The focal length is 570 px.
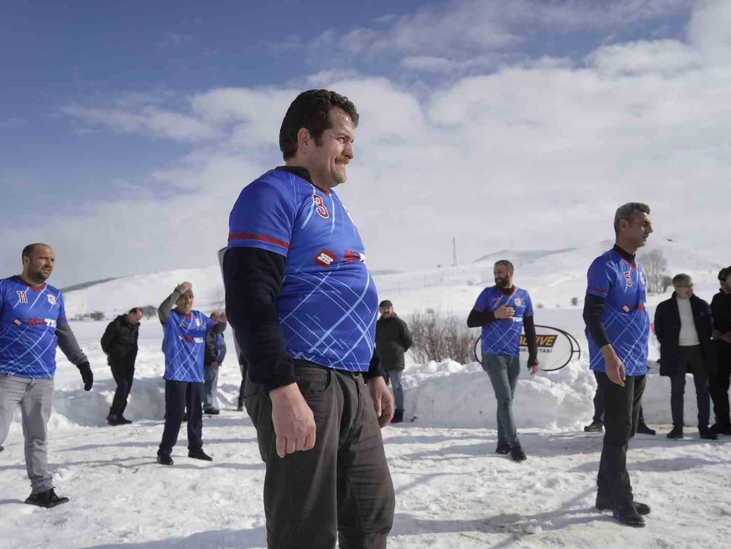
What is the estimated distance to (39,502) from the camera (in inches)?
180

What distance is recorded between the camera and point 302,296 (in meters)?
1.88

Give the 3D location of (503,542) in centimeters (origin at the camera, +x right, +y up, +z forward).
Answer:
(89, -172, 366)

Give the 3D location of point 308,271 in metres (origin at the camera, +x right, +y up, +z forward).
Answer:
(-0.19, 0.01, 1.90)

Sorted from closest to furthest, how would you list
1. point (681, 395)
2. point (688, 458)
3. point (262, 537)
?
point (262, 537) → point (688, 458) → point (681, 395)

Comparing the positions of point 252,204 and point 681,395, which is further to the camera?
point 681,395

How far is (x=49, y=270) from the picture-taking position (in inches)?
183

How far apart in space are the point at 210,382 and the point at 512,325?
6.25 metres

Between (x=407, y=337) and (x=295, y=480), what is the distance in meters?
7.85

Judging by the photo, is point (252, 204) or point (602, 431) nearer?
point (252, 204)

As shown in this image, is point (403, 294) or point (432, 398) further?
point (403, 294)

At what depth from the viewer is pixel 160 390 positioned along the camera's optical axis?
10706 mm

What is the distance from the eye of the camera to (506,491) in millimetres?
4785

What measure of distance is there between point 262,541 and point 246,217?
2.72m

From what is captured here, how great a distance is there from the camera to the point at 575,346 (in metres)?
9.97

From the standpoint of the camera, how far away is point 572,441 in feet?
22.4

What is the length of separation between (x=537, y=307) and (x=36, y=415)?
50.3 m

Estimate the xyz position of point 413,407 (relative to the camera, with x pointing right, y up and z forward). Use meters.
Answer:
(0.80, -2.21, 9.50)

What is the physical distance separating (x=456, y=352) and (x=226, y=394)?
6.54 meters

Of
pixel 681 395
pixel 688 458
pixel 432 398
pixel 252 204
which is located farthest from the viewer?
pixel 432 398

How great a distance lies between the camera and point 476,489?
4849mm

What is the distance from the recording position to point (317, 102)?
2.06m

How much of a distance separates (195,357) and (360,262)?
4.86 meters
